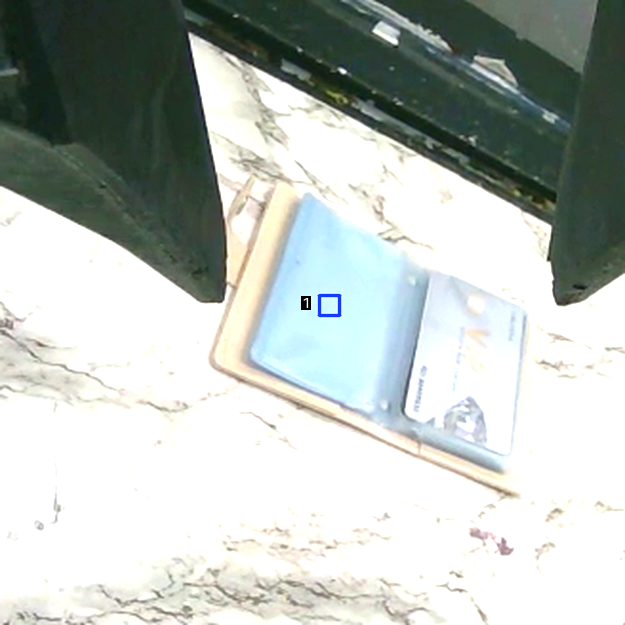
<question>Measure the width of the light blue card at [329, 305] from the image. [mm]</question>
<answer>71 millimetres</answer>
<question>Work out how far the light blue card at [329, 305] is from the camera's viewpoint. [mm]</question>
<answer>336 millimetres</answer>
